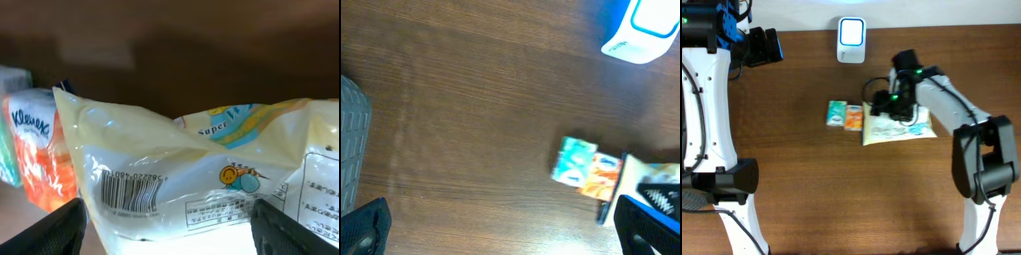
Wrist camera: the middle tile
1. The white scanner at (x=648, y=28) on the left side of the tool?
no
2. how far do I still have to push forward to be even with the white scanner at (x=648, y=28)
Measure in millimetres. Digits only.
296
